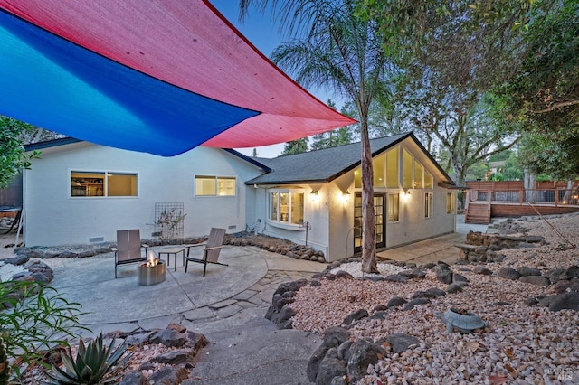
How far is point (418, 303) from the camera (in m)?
2.996
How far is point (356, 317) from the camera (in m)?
2.955
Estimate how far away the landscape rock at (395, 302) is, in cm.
311.9
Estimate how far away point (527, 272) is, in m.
4.086
